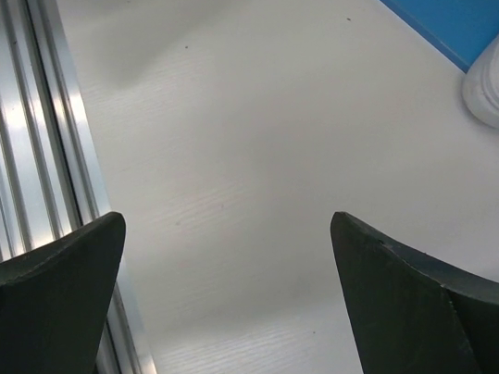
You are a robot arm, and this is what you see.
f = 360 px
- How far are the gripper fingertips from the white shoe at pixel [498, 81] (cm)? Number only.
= 30.2
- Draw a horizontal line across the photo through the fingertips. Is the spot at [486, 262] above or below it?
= below
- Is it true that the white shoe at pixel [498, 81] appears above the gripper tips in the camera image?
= yes
